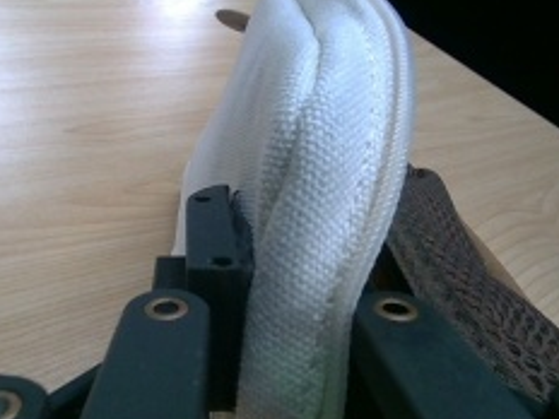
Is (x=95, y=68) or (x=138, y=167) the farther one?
(x=95, y=68)

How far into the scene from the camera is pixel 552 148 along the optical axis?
519 mm

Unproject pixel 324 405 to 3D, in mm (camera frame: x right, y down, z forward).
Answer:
(7, 31, 83)

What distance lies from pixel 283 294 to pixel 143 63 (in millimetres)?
324

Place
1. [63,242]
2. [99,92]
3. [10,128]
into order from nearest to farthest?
[63,242]
[10,128]
[99,92]

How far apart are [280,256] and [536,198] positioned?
395mm

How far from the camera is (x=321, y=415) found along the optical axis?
8.3 cm

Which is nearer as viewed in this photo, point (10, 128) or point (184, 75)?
point (10, 128)

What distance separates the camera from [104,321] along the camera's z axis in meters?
0.202

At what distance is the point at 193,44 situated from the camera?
0.423 m

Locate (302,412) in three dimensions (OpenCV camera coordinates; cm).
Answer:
(0.4, 3.3, 8.3)

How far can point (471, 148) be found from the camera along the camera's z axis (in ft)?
1.495

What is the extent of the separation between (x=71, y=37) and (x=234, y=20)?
0.171 meters

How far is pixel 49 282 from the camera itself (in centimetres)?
20.6

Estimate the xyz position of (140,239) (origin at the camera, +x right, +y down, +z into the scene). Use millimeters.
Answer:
(-66, 14, 243)

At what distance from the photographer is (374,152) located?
0.088 m

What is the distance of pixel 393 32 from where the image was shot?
97 mm

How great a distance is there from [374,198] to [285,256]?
17mm

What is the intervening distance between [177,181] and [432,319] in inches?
8.78

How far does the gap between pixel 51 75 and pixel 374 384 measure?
313 mm

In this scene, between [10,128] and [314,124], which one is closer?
[314,124]

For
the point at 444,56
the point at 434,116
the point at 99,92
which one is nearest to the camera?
the point at 99,92

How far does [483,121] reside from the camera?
51.1 cm
